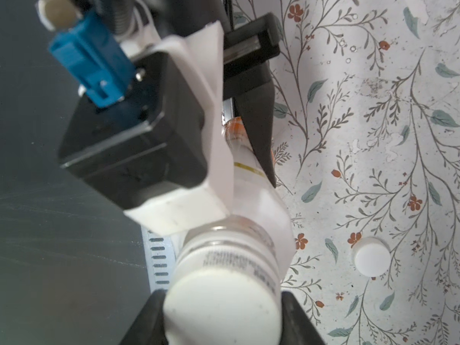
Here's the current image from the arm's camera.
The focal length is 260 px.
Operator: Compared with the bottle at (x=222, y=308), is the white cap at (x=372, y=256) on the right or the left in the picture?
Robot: Right
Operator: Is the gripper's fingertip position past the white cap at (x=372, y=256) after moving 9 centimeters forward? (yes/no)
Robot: No
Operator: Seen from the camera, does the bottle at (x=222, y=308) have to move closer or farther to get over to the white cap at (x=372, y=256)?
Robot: Farther
